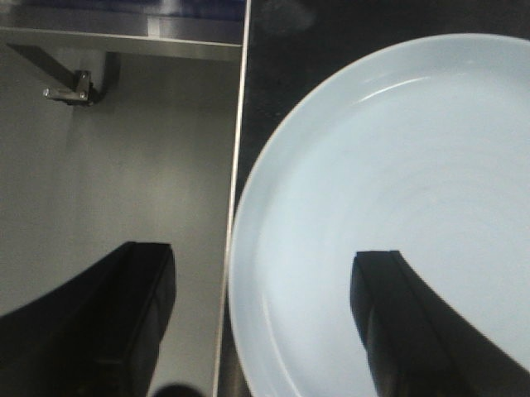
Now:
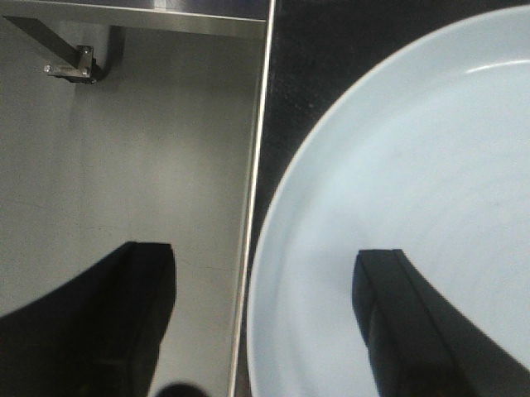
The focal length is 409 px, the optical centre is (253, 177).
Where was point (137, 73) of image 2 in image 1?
[132, 95]
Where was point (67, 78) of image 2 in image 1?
[65, 100]
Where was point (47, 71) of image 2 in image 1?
[46, 94]
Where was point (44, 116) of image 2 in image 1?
[42, 137]
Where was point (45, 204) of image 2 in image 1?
[43, 223]
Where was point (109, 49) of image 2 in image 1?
[106, 73]
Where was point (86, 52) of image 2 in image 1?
[84, 76]
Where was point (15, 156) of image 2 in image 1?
[13, 177]
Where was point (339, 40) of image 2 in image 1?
[298, 63]
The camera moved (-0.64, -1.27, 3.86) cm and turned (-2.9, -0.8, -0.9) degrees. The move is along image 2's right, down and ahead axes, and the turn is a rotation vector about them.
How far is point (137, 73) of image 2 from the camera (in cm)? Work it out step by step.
Same point in image 1: (132, 95)
Lens distortion: small
Without the rotation = (132, 95) rotated by (2.9, 0.8, 0.9) degrees = (138, 72)
Disparity in x = 138 - 137 = 1 px, too small to triangulate
Depth by eye: about 104.5 cm
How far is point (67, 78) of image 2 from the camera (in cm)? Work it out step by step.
Same point in image 1: (65, 100)
Lens distortion: small
Without the rotation = (65, 100) rotated by (2.9, 0.8, 0.9) degrees = (71, 76)
Disparity in x = 71 - 67 = 4 px, too small to triangulate
Depth by eye: about 98.8 cm
